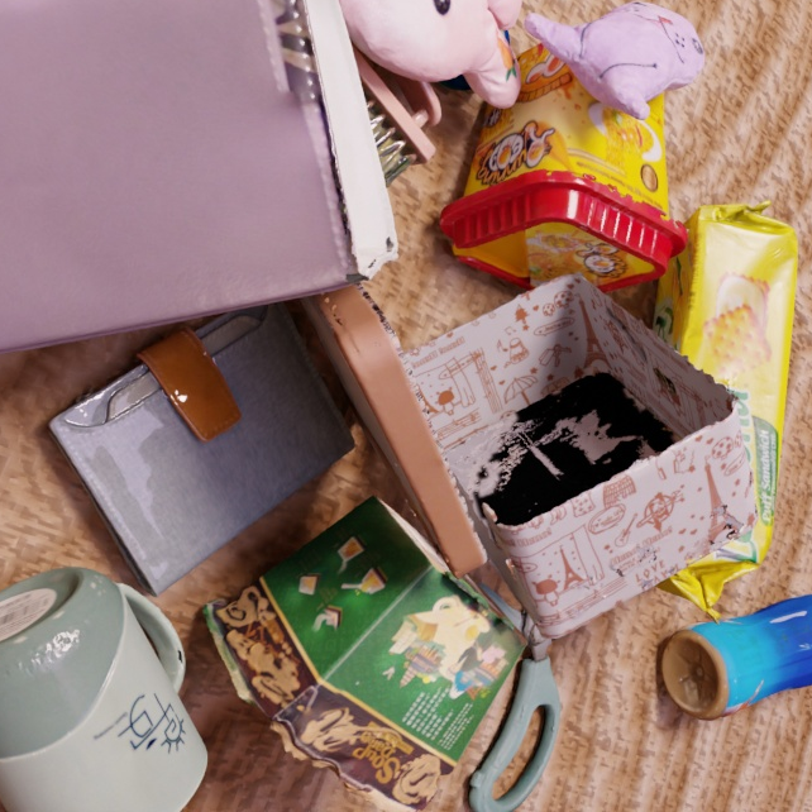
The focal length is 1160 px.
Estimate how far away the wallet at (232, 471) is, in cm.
57.0
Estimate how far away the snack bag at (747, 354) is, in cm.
71.2
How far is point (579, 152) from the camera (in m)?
0.61
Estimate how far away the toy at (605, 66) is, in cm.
62.0
